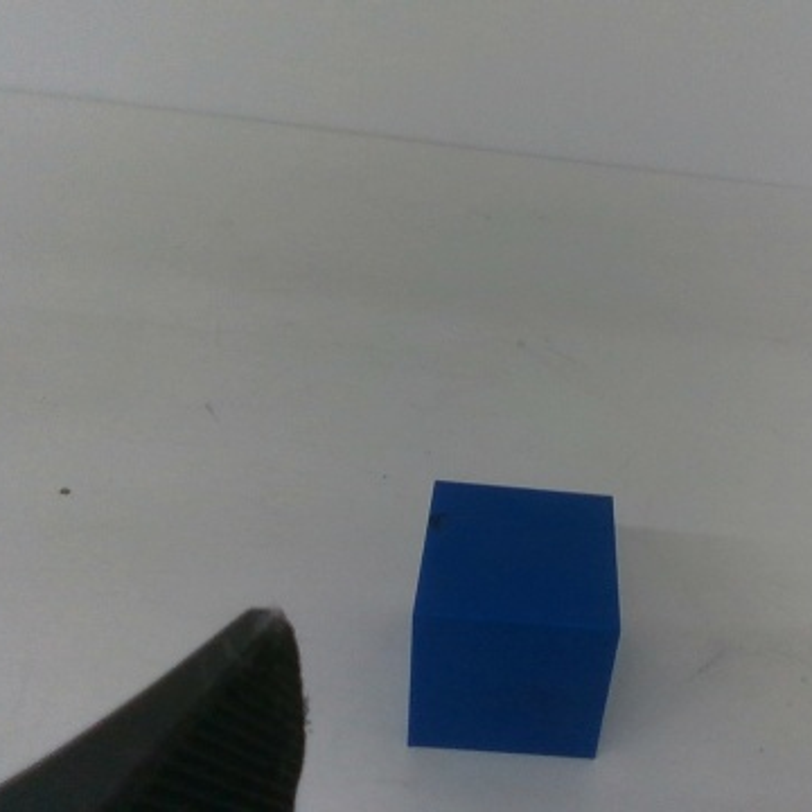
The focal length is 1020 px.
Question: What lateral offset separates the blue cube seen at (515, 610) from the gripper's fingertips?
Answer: 13 millimeters to the left

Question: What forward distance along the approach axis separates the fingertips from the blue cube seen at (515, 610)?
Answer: ~109 millimeters

